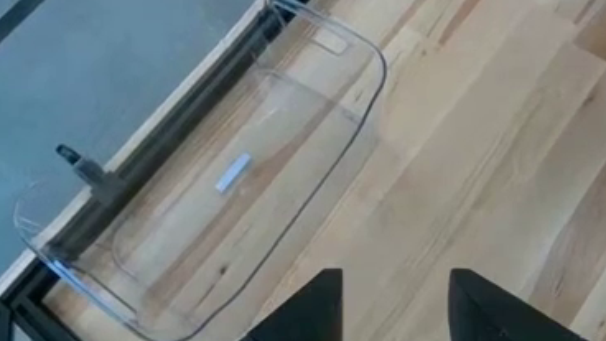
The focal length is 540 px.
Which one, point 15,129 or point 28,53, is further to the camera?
point 28,53

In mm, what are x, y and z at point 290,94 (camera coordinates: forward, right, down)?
(508, -10, -70)

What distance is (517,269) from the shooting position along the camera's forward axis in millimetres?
408

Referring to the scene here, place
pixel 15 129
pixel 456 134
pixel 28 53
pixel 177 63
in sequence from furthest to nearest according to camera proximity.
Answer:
pixel 28 53 > pixel 15 129 > pixel 177 63 > pixel 456 134

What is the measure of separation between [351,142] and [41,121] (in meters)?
1.43

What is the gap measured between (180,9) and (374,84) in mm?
1380

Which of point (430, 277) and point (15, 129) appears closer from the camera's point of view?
point (430, 277)

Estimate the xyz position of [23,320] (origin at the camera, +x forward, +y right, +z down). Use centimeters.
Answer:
(44.2, -22.3, 12.1)

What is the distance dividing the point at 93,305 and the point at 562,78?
1.495 feet

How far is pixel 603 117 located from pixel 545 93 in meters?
0.05

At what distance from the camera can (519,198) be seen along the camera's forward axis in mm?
430

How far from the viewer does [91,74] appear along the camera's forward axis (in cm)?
168.9

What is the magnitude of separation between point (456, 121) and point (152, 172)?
0.28 metres

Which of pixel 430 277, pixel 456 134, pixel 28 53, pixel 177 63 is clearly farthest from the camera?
pixel 28 53

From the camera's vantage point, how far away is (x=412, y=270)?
42.3 centimetres

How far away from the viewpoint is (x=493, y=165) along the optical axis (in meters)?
0.45

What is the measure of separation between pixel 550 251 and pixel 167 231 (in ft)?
1.06

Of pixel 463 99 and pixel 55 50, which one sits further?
pixel 55 50

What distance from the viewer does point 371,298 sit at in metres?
0.42

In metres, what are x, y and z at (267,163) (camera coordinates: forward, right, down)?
(0.484, -0.030, -0.005)

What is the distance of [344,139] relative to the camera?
0.48 meters

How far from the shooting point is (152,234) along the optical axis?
0.48 meters

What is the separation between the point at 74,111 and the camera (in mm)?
1645
